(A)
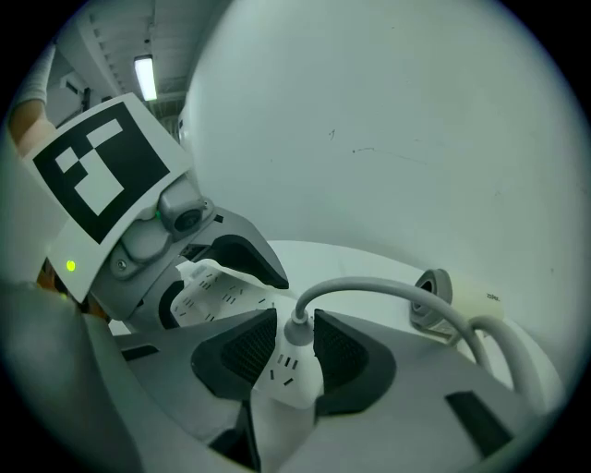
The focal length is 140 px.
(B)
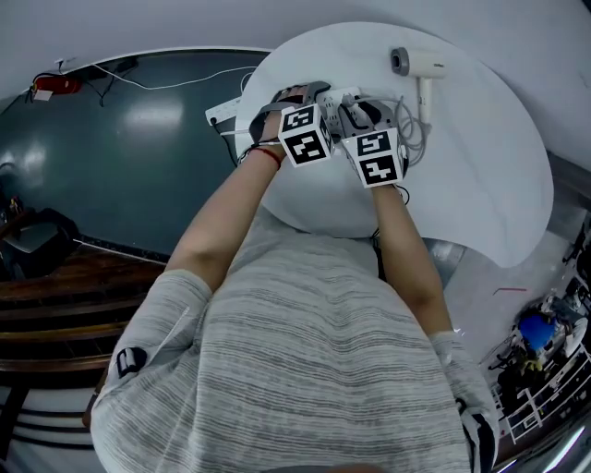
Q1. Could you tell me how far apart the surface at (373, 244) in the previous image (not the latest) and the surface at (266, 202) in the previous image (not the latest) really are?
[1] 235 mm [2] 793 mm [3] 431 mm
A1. 3

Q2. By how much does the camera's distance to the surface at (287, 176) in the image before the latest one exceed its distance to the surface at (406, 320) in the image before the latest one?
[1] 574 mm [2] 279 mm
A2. 2

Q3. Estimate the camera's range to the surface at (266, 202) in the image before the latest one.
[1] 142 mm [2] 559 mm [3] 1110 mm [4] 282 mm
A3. 2

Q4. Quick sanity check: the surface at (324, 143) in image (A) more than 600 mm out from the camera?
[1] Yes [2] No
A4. 2

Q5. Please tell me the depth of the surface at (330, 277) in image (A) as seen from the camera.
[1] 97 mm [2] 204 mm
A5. 2

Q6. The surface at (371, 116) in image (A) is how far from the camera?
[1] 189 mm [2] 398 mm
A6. 1

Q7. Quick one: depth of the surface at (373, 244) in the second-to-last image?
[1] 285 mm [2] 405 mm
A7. 1

